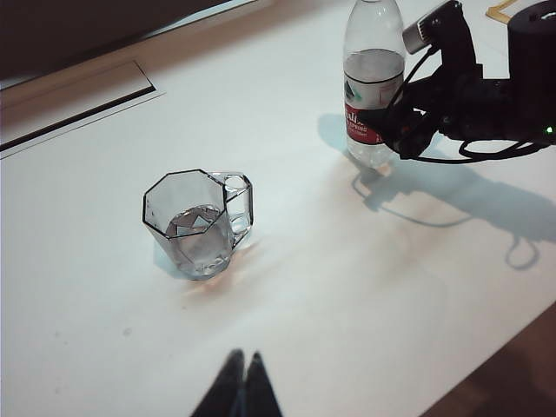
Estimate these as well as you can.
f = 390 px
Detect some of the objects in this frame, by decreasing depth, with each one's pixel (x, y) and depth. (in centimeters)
1. black monitor: [38, 37], 60.3 cm
2. clear glass mug: [198, 217], 45.1 cm

